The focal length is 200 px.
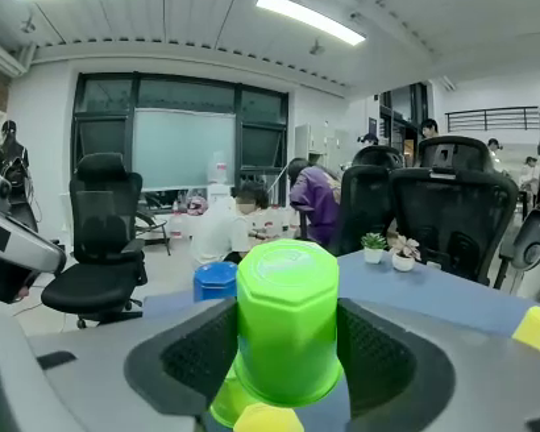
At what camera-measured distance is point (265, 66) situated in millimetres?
2782

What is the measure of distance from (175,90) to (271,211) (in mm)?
2564

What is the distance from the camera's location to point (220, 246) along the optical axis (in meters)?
1.450

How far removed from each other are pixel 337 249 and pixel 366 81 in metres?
3.714

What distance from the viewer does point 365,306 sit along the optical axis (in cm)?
8.1

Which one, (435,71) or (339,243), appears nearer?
(339,243)

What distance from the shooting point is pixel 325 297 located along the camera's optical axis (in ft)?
0.275

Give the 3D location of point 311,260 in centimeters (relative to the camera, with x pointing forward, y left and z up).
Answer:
(9.6, -2.0, -2.2)

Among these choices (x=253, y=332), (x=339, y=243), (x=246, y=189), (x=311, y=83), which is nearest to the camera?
(x=253, y=332)

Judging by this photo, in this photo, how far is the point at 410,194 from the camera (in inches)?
29.12

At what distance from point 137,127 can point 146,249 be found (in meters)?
1.856

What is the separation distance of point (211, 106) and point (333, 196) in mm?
2860

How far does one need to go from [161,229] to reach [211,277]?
9.504 feet

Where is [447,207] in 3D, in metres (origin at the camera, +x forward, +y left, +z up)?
(0.611, -0.694, 0.026)

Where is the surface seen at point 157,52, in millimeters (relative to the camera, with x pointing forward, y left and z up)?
(2118, 1642, 2269)

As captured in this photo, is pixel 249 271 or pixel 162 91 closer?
pixel 249 271

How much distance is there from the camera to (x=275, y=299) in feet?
0.270

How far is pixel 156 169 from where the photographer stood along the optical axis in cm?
291.3

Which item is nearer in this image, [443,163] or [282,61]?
[443,163]

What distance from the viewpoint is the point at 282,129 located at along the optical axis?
3.536m

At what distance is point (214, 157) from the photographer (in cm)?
274.3

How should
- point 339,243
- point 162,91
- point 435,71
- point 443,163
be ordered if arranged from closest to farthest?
point 443,163 → point 339,243 → point 435,71 → point 162,91

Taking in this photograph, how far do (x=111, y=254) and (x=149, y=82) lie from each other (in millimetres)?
2888
